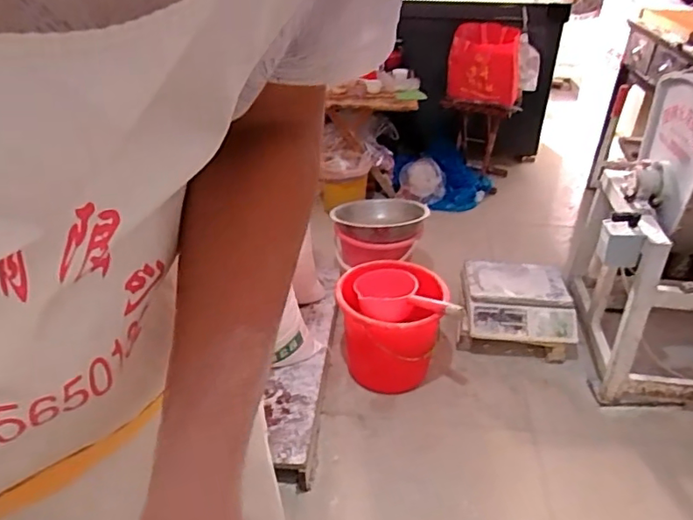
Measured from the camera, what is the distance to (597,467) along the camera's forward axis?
1537 mm

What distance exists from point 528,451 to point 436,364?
0.363 metres

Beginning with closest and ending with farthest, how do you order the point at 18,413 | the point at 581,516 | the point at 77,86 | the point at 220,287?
1. the point at 77,86
2. the point at 18,413
3. the point at 220,287
4. the point at 581,516

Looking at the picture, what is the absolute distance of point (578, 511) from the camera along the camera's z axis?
141.6cm

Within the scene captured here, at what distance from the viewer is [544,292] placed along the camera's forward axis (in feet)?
6.079

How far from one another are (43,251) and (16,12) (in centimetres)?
12.1

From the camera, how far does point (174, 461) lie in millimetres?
284

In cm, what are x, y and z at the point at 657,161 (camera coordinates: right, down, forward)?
(83.5, -26.4, 149.7)

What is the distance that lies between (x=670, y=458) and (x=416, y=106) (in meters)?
1.672

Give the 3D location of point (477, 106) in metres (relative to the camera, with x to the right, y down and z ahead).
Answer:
(0.626, -0.735, 2.666)

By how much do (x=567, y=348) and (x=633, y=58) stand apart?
1.335 meters

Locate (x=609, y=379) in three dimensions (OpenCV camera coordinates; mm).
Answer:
(789, 359, 1673)

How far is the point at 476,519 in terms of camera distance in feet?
4.555

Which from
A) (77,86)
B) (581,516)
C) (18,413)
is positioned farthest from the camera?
(581,516)

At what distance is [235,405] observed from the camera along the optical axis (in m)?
0.298

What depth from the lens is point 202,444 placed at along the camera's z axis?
0.283 m

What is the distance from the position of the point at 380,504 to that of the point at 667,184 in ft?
3.651

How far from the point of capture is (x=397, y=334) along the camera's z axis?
151.1 centimetres

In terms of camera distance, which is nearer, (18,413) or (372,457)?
(18,413)

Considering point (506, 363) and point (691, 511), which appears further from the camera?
point (506, 363)

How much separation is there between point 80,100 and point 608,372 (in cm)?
178.0

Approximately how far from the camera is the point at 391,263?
1780 mm

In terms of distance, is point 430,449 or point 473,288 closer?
point 430,449
